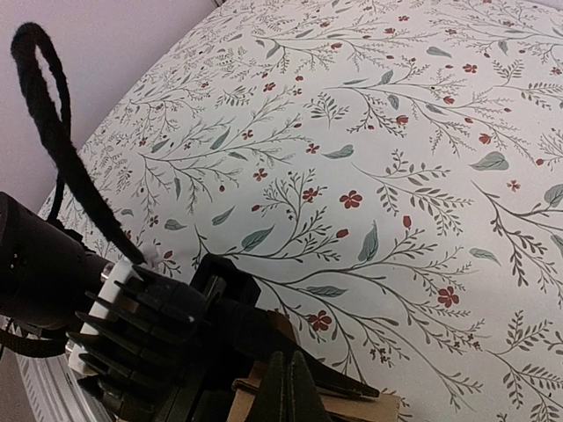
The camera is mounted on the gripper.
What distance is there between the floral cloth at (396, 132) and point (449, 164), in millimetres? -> 58 mm
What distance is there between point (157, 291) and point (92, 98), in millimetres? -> 673 mm
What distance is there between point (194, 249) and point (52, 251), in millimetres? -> 161 mm
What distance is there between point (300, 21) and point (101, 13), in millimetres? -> 443 mm
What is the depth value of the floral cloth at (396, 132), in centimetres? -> 24.7 cm
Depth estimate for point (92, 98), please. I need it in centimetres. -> 53.9 cm
